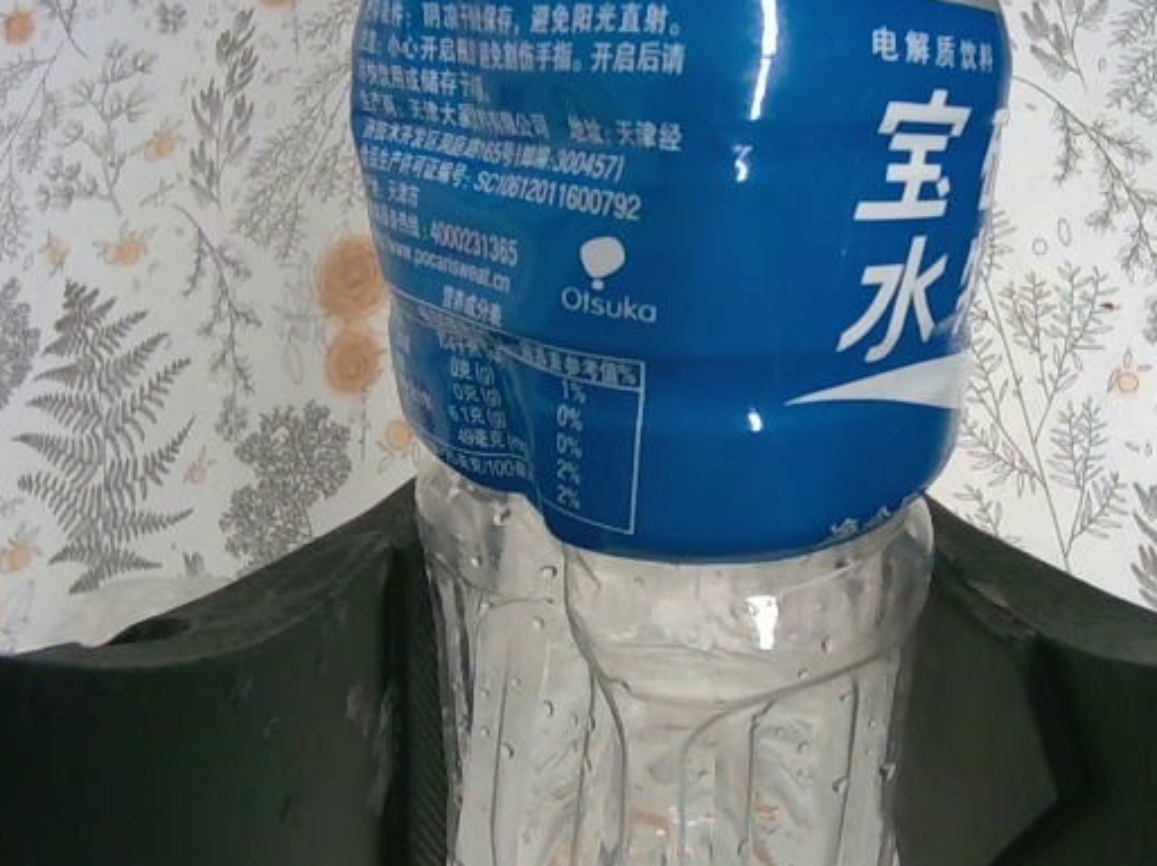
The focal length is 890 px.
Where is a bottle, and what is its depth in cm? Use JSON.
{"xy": [682, 62], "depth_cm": 6.1}
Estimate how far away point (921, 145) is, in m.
0.067
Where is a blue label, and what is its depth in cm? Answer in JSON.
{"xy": [682, 197], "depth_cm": 6.4}
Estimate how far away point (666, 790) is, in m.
0.087
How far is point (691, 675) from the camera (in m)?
0.083
